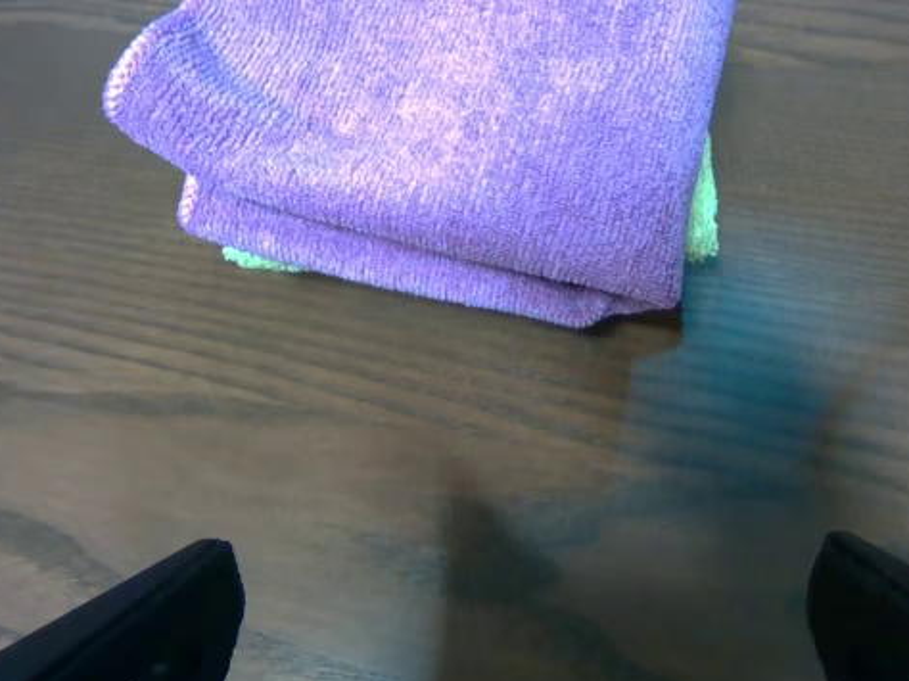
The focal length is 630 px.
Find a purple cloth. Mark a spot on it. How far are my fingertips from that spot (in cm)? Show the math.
Where the fingertips would meet: pixel (504, 567), depth ≈ 9.5 cm
Purple cloth: pixel (438, 150), depth ≈ 15.0 cm
Ahead = object depth - fingertip depth = 15.0 - 9.5 = 5.5 cm
Right of the fingertips ≈ -1.7 cm
Down from the fingertips ≈ -8.1 cm
Total distance = sqrt(ahead^2 + right^2 + down^2) = sqrt(5.5^2 + (-1.7)^2 + (-8.1)^2) = 9.9 cm
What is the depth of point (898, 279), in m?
0.203
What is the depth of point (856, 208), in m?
0.217
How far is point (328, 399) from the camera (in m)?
0.203
